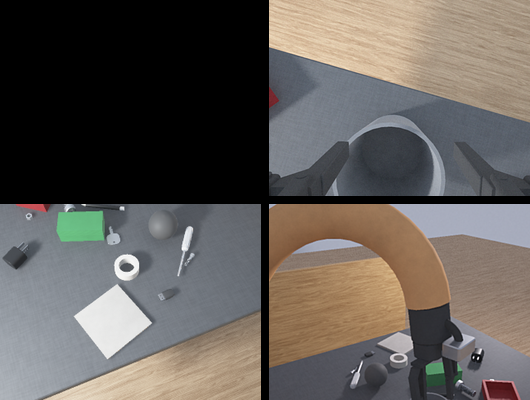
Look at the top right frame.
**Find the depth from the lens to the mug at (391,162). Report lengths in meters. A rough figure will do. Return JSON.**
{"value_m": 0.23}

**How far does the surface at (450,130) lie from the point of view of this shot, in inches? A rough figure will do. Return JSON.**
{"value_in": 9}

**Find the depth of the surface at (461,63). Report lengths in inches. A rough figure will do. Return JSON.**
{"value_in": 36}

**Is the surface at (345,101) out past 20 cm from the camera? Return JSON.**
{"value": true}

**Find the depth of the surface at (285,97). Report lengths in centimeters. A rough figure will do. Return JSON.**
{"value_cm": 24}

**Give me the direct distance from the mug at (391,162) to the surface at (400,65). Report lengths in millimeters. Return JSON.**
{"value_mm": 712}

